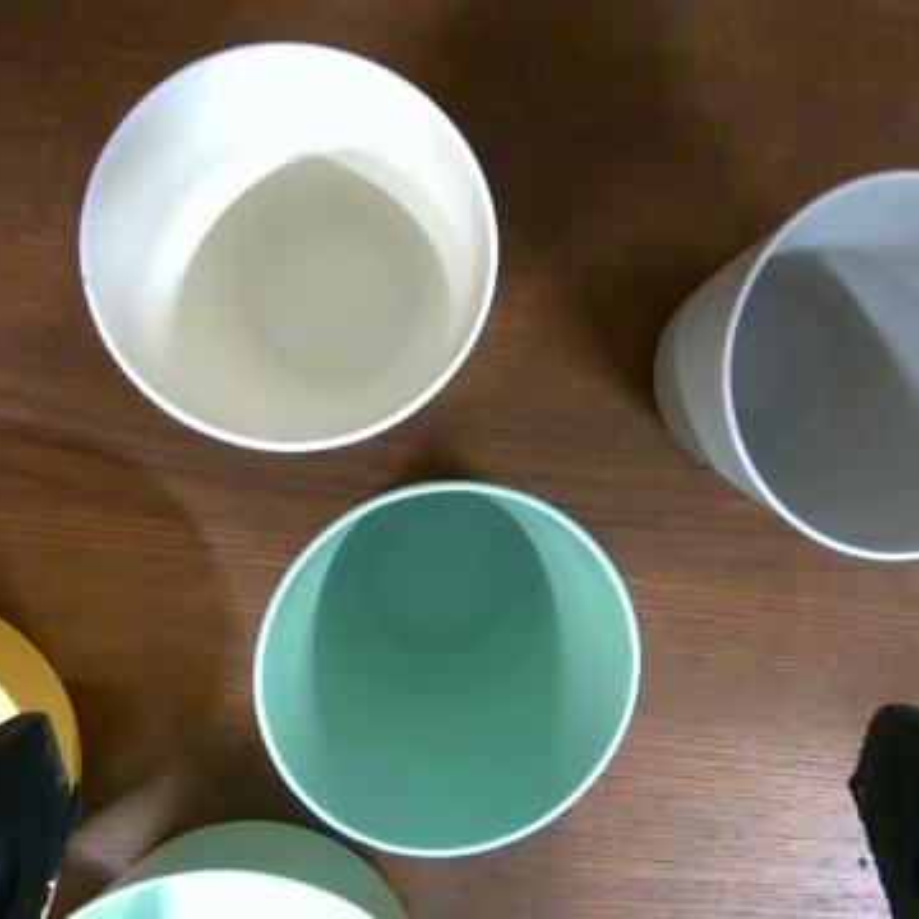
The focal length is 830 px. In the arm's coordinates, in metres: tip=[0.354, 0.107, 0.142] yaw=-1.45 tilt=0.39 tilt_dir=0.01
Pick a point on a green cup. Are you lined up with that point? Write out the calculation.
Green cup: at (450, 636)
Going straight down, the gripper lands at: (444, 541)
Offset right in the picture ~ 0.001 m
Offset up in the picture ~ -0.029 m
Picture right, in the arm's axes = (cos(yaw), sin(yaw)) = (cos(-1.45), sin(-1.45)) = (0.121, -0.993)
Picture up, in the arm's axes = (-sin(yaw), cos(yaw)) = (0.993, 0.121)
Move = offset right * picture right + offset up * picture up = 0.001 * (0.121, -0.993) + (-0.029) * (0.993, 0.121) = (-0.029, -0.005) m
Goal = tip + move = (0.354, 0.107) + (-0.029, -0.005) = (0.325, 0.102) m
Length of the move = sqrt((-0.029)**2 + (-0.005)**2) = 0.029 m
Lined up (within 0.02 m)? 0.029 >= 0.02, so no
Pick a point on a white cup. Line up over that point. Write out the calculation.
White cup: at (874, 348)
Going straight down, the gripper lands at: (444, 541)
Offset right in the picture ~ 0.118 m
Offset up in the picture ~ 0.057 m
Picture right, in the arm's axes = (cos(yaw), sin(yaw)) = (cos(-1.45), sin(-1.45)) = (0.121, -0.993)
Picture up, in the arm's axes = (-sin(yaw), cos(yaw)) = (0.993, 0.121)
Move = offset right * picture right + offset up * picture up = 0.118 * (0.121, -0.993) + 0.057 * (0.993, 0.121) = (0.071, -0.110) m
Goal = tip + move = (0.354, 0.107) + (0.071, -0.110) = (0.425, -0.003) m
Length of the move = sqrt(0.071**2 + (-0.110)**2) = 0.131 m
Lined up before moving (within 0.02 m)? 0.131 >= 0.02, so no
